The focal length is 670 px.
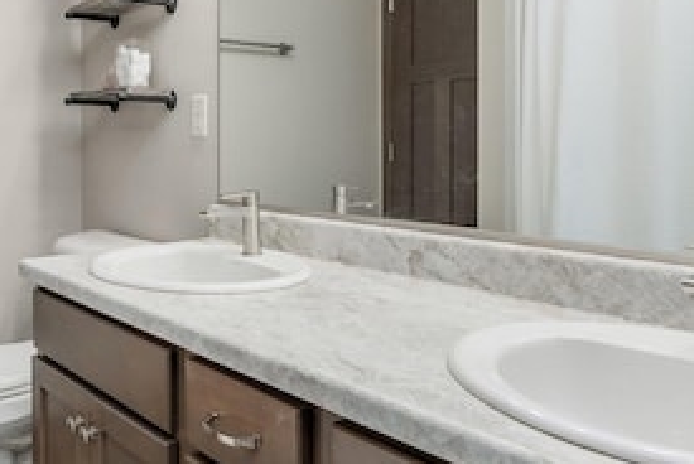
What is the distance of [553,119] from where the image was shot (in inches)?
52.2

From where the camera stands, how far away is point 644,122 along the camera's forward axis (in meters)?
1.21

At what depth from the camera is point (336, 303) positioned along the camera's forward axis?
1.23 m

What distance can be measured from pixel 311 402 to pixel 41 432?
0.92 metres

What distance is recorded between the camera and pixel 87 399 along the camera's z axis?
1.29 metres

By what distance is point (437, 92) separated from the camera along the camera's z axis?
58.2 inches

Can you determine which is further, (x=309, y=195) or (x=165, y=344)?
(x=309, y=195)

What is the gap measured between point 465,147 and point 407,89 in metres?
0.20

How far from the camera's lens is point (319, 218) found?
1.68 m

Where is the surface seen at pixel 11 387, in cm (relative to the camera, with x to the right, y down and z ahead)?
(-88, 40, 168)

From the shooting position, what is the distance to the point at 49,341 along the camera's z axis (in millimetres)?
1417

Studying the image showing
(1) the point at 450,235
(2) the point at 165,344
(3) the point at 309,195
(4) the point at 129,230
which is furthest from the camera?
(4) the point at 129,230

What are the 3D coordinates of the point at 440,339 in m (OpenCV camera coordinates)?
(0.12, 0.15, 1.04)

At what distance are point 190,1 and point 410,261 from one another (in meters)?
1.04

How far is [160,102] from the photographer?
2.01m

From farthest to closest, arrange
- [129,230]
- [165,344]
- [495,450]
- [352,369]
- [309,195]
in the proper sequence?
[129,230] → [309,195] → [165,344] → [352,369] → [495,450]

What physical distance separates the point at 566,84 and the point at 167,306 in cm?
82

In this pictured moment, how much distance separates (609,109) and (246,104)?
0.94m

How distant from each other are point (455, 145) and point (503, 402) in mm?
783

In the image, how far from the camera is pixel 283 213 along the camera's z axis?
1772mm

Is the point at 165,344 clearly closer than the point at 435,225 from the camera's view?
Yes

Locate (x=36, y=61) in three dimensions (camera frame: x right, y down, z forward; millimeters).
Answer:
(-1112, -606, 2193)

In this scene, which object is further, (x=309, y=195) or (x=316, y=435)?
(x=309, y=195)
